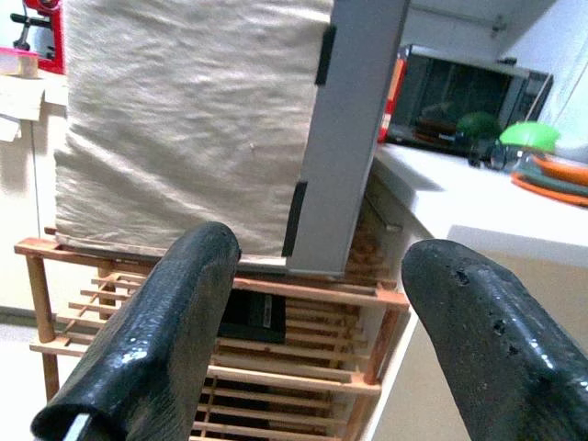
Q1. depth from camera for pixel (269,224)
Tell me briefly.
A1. It's roughly 504 millimeters from the lens.

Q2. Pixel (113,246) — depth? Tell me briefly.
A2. Somewhere near 536 millimeters.

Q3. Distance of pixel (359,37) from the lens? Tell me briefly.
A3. About 410 millimeters from the camera.

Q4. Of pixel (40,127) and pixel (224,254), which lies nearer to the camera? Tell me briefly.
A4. Looks like pixel (224,254).

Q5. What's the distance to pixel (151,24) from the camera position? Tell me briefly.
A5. That's 425 millimeters.

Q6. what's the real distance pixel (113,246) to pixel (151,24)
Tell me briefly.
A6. About 303 millimeters.

